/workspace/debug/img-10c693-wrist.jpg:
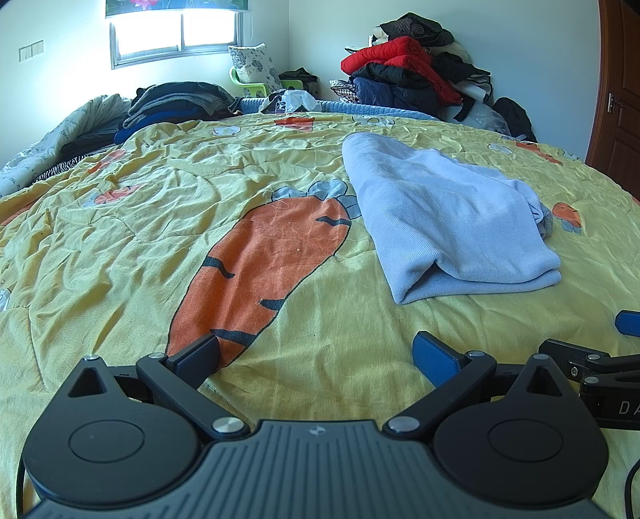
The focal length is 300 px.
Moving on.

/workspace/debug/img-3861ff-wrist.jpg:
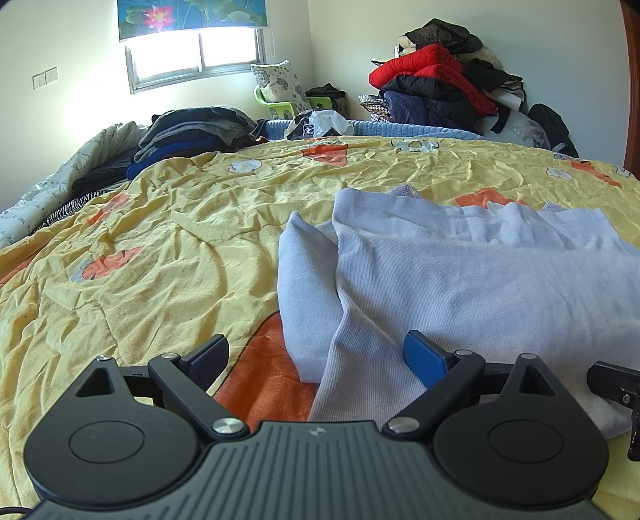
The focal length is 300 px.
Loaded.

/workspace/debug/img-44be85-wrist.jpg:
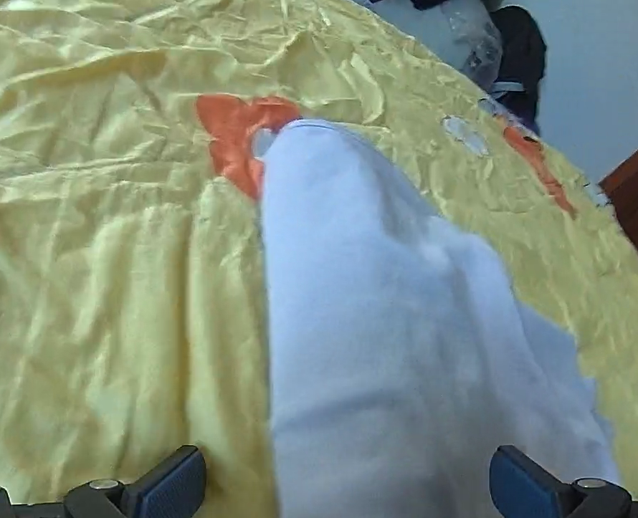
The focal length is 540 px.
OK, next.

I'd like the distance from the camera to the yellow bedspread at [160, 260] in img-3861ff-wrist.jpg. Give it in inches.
9.8
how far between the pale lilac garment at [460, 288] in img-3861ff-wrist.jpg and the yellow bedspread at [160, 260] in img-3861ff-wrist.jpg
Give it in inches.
9.7
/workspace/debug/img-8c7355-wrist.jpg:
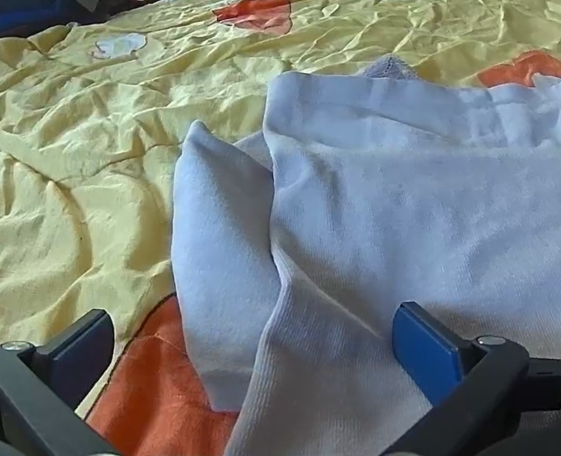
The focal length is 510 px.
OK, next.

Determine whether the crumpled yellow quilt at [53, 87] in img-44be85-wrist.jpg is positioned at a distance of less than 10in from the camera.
yes
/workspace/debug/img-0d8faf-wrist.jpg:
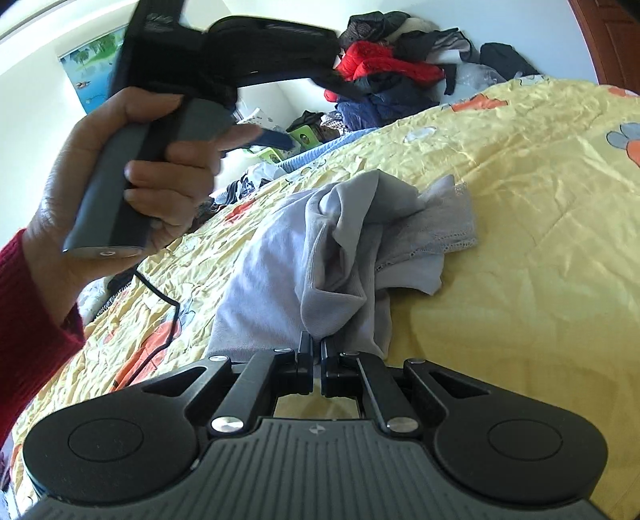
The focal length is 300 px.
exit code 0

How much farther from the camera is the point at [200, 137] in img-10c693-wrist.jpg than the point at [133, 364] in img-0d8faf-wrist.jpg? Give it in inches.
7.2
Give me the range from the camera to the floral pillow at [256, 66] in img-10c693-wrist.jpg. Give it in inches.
70.7
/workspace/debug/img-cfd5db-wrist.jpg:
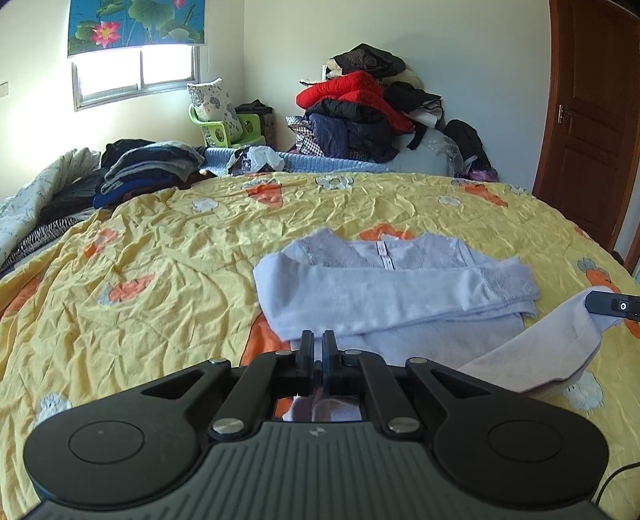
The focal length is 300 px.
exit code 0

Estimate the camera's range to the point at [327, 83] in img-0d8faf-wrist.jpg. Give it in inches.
7.0
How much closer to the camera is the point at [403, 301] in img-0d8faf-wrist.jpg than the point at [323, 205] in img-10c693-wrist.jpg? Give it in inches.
3.6
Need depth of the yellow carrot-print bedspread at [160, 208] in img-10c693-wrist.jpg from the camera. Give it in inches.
10.7
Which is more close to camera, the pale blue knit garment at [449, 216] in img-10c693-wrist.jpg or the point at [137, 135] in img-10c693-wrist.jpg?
pale blue knit garment at [449, 216] in img-10c693-wrist.jpg
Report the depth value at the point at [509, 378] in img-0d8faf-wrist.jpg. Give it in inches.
4.0
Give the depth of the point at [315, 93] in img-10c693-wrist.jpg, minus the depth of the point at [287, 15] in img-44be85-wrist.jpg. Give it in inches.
74.2
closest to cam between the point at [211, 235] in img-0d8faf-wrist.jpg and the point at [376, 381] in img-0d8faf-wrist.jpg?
point at [376, 381] in img-0d8faf-wrist.jpg
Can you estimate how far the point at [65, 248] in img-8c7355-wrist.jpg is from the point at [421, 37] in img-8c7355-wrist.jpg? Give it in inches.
12.2
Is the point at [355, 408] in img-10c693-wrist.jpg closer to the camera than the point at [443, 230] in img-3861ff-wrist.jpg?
yes
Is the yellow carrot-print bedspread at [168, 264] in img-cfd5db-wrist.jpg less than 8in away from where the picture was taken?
no
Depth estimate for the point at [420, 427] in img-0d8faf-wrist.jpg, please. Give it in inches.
2.2
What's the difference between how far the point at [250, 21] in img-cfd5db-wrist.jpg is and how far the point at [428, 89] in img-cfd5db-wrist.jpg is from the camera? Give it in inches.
12.4
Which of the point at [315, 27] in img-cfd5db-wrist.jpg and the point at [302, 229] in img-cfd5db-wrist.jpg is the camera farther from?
point at [315, 27] in img-cfd5db-wrist.jpg
